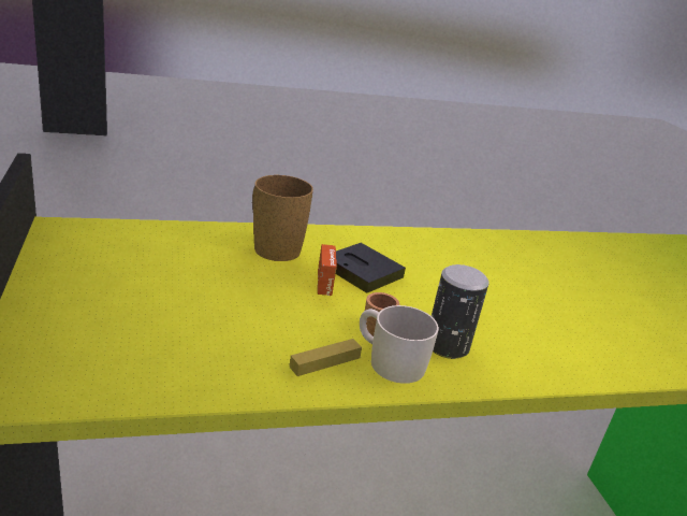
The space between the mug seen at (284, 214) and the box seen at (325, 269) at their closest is 4.8 centimeters.
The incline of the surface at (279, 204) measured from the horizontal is 89°.
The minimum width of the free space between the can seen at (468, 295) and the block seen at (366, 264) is 13.6 centimeters.
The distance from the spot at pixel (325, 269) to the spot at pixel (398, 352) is 22.4 centimeters.
